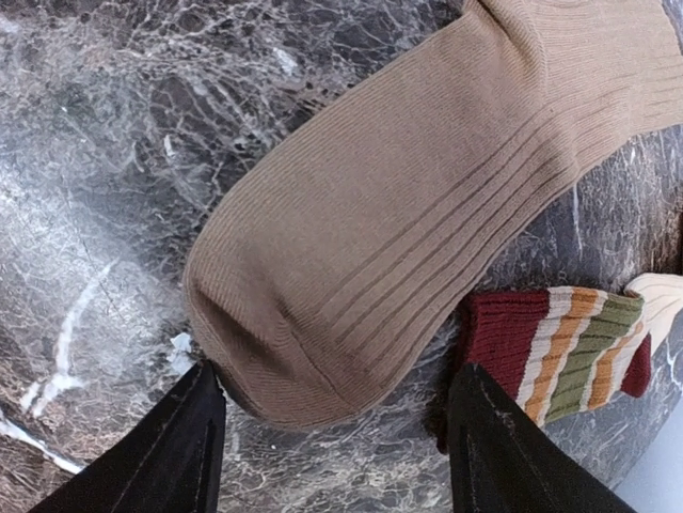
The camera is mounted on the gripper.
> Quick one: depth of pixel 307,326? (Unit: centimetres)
Depth: 10.7 centimetres.
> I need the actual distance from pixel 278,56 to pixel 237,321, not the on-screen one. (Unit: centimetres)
They're about 7.4 centimetres apart.
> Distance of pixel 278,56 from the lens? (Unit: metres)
I'd say 0.092 metres.
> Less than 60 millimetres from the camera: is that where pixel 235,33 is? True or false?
False
